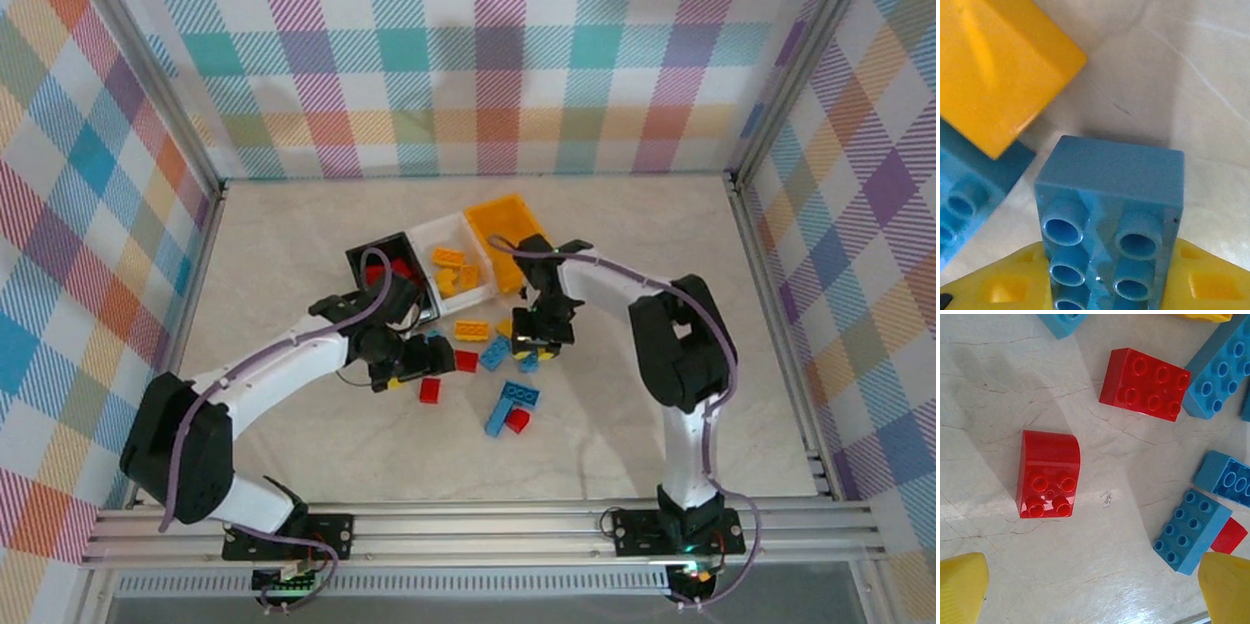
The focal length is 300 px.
<question>At what distance from the camera does the spot at pixel 1220,20 appear?</question>
<answer>2.4 inches.</answer>
<question>What is the distance between the camera and the yellow brick at 967,52?</question>
<answer>2.4 inches.</answer>
<question>Now find how far the yellow brick at 967,52 is from the blue brick at 1109,213.</question>
<answer>1.8 inches.</answer>
